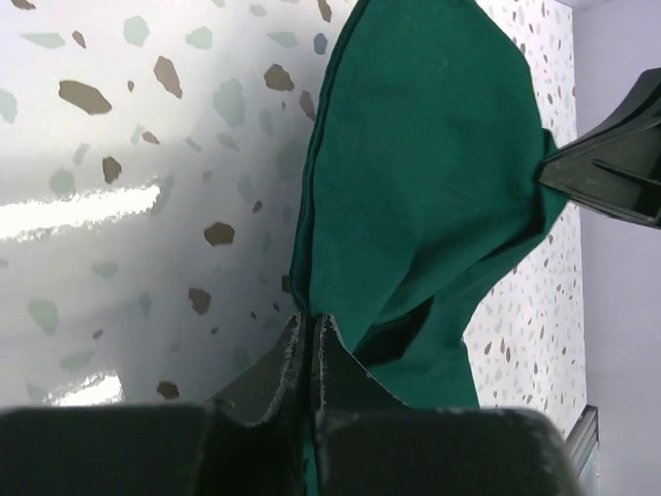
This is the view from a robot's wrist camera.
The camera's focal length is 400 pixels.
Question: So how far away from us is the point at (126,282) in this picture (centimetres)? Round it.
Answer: 20 cm.

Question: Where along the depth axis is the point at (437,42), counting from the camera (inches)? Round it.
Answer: 8 in.

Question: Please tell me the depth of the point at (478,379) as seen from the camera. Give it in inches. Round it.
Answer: 18 in.

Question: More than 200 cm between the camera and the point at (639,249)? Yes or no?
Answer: No.

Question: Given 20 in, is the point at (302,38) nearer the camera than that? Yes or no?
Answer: Yes.

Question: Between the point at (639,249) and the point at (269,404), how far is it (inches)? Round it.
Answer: 31 in.

